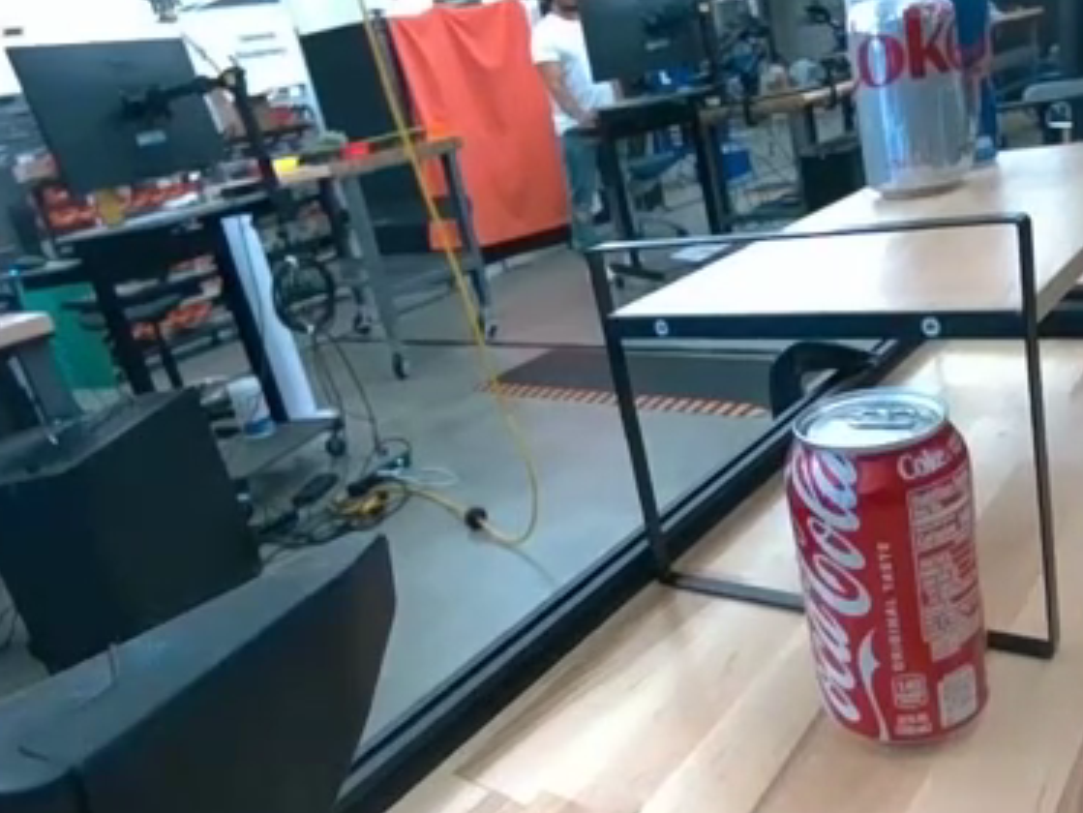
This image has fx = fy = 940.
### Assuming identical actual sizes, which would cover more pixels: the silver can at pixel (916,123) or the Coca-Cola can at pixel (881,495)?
the Coca-Cola can

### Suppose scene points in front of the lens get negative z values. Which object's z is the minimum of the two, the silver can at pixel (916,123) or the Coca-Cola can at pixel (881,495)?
the silver can

